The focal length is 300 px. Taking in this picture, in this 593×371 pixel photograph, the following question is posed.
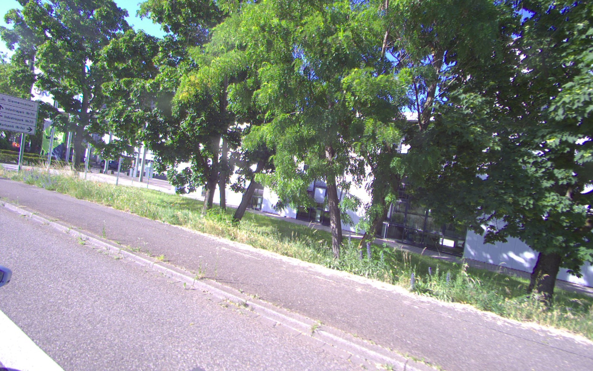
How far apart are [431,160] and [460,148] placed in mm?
515

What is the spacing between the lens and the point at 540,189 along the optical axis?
5217 mm

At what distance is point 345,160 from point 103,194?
932 centimetres

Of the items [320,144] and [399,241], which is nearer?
[320,144]

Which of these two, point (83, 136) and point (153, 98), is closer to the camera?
point (153, 98)

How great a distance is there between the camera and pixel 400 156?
6.67 meters

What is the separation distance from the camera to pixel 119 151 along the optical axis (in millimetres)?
20985

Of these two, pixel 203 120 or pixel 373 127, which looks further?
pixel 203 120

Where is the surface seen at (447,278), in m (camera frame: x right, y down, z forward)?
(6.30, 3.42, 12.78)

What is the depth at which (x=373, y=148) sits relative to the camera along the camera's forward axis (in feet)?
16.1

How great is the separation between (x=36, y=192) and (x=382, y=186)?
13.2 metres

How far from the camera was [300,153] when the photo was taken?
21.3ft

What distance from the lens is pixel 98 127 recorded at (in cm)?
2001

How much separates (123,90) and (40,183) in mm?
7745

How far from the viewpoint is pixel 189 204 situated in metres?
23.7

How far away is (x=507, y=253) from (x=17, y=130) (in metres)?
27.9

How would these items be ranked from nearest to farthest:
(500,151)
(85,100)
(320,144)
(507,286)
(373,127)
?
(373,127), (500,151), (320,144), (507,286), (85,100)

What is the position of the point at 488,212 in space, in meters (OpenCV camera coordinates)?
(3.48, 0.32, 5.56)

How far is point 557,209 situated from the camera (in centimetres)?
516

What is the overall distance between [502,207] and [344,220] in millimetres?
4946

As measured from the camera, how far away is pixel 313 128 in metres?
4.97

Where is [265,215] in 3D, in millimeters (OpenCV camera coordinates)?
(-2443, 1591, 22776)

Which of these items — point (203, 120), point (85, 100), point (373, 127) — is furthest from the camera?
point (85, 100)
